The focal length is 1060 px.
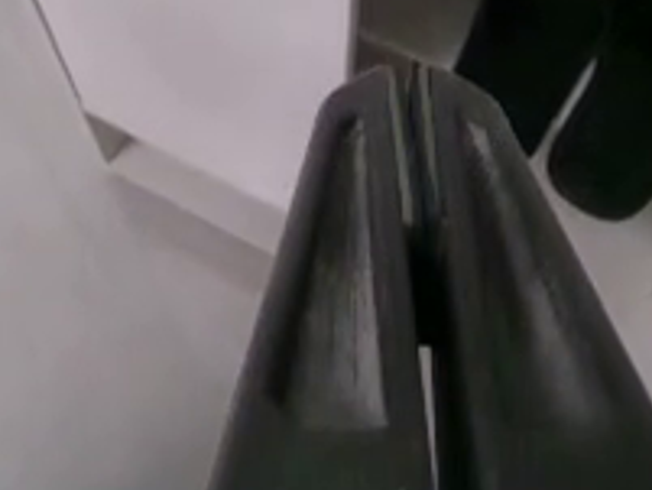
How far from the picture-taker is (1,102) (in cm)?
121.2

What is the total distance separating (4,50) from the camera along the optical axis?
4.025ft

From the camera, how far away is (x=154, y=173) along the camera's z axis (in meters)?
1.166

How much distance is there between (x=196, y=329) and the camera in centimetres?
113.7

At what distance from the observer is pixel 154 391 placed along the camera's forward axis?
1.123 m

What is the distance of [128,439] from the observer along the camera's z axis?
111.3 cm
